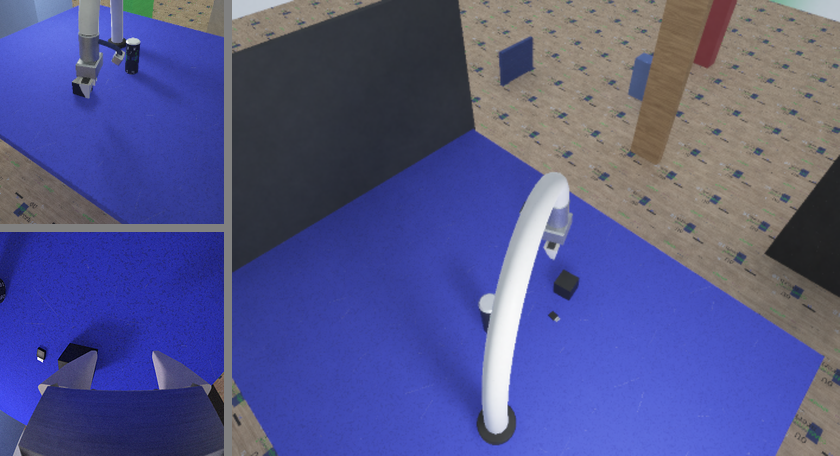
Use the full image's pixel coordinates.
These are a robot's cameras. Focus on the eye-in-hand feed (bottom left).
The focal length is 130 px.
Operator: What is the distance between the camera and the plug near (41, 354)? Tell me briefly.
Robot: 24.2 cm.
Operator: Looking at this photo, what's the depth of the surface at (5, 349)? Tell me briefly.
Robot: 26.2 cm, roughly.
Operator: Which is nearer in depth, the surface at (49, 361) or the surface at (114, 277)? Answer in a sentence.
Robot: I'd say the surface at (114, 277).
